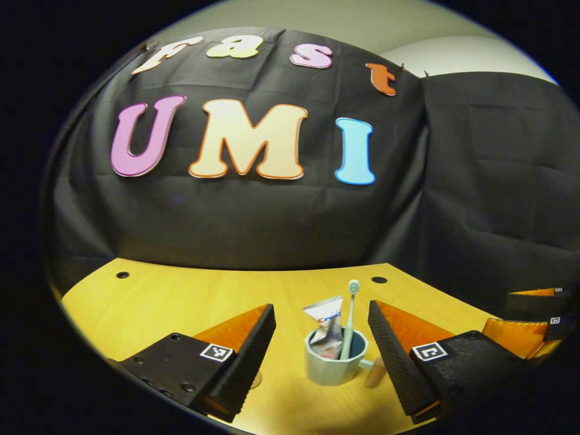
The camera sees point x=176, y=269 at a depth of 52 centimeters.
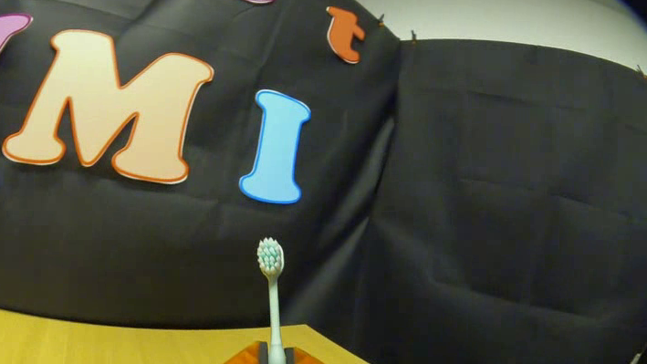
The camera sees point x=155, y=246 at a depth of 45 centimeters.
